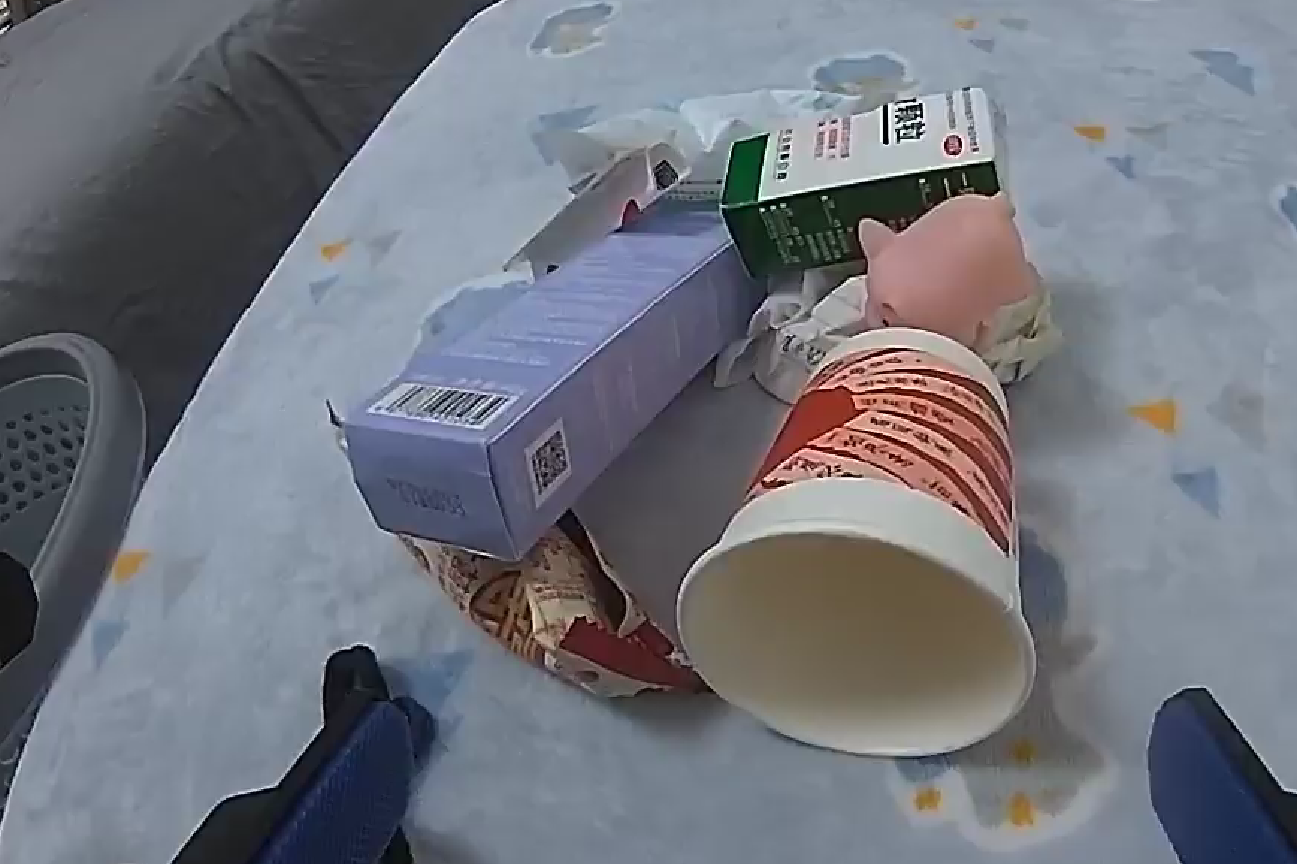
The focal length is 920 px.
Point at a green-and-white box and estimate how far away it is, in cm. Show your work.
Pixel: (867, 177)
Edge pixels: (725, 219), (997, 158)
Size in the image = √((997 - 725)² + (219 - 158)²) = 279 px
True size ≈ 7.7 cm
Depth = focal length · true size / size in the image = 920 · 7.7 / 279 = 25.4 cm
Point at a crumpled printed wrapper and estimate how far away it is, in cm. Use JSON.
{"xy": [565, 615], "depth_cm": 19.6}
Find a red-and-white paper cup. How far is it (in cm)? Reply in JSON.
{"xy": [882, 556], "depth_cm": 16.2}
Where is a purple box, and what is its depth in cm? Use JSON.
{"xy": [552, 390], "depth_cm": 19.5}
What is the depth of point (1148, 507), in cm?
23.9
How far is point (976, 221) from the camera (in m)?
0.22
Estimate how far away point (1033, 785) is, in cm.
19.3
